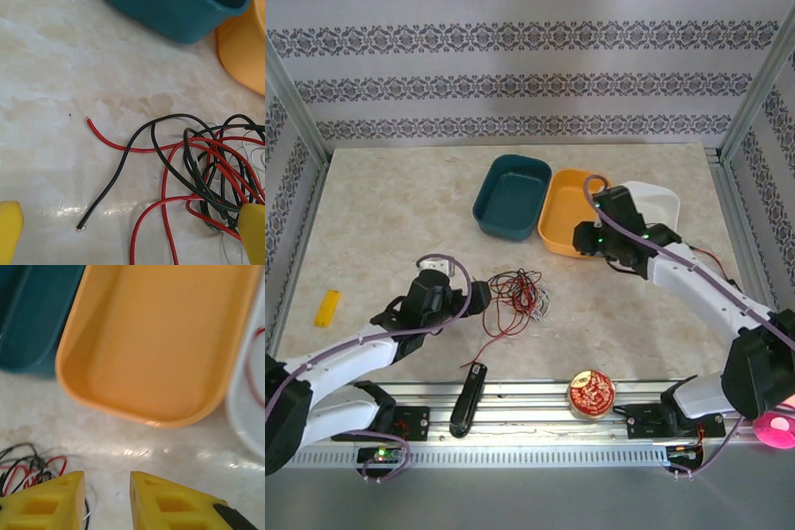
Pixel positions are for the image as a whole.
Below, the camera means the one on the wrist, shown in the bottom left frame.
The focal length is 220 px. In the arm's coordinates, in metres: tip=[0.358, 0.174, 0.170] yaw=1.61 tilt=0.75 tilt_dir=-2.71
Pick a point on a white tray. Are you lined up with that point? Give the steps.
White tray: pixel (260, 430)
Spot straight below the gripper: (154, 462)
Error right in the image ≈ 0.105 m
Error up in the image ≈ 0.030 m
Image right, in the arm's axes = (cos(yaw), sin(yaw)) = (cos(1.61), sin(1.61)) = (-0.039, 0.999)
Image up, in the arm's axes = (-sin(yaw), cos(yaw)) = (-0.999, -0.039)
Move = error right × image right + error up × image up = 0.105 × (-0.039, 0.999) + 0.030 × (-0.999, -0.039) = (-0.034, 0.104) m
Goal = tip + move = (0.358, 0.174) + (-0.034, 0.104) = (0.324, 0.278) m
Distance to move = √((-0.034)² + 0.104²) = 0.109 m
Lined up (within 0.02 m)? 0.109 ≥ 0.02, so no
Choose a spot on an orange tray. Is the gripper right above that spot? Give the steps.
Orange tray: pixel (161, 337)
Spot straight below the gripper: (154, 462)
Error right in the image ≈ 0.018 m
Error up in the image ≈ 0.144 m
Image right, in the arm's axes = (cos(yaw), sin(yaw)) = (cos(1.61), sin(1.61)) = (-0.039, 0.999)
Image up, in the arm's axes = (-sin(yaw), cos(yaw)) = (-0.999, -0.039)
Move = error right × image right + error up × image up = 0.018 × (-0.039, 0.999) + 0.144 × (-0.999, -0.039) = (-0.145, 0.012) m
Goal = tip + move = (0.358, 0.174) + (-0.145, 0.012) = (0.213, 0.186) m
Distance to move = √((-0.145)² + 0.012²) = 0.145 m
Lined up (within 0.02 m)? 0.145 ≥ 0.02, so no
